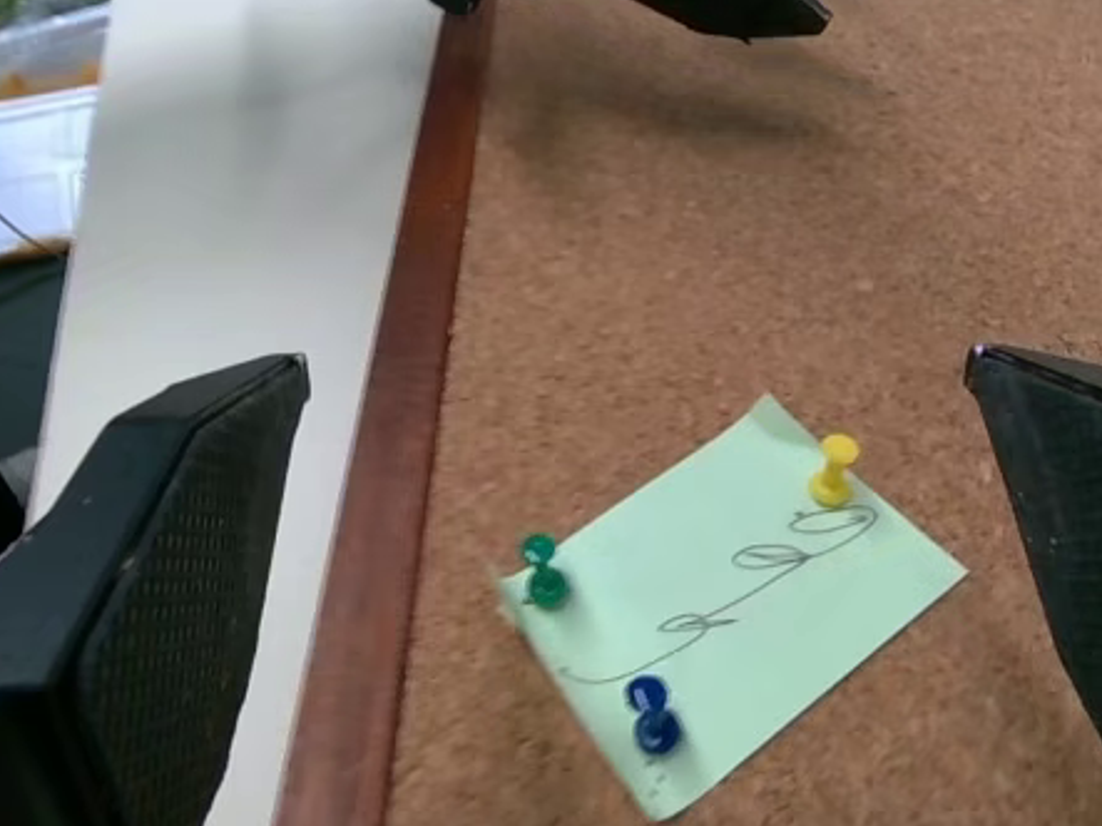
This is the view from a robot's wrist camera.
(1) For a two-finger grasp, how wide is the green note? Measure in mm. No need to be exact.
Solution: 59 millimeters
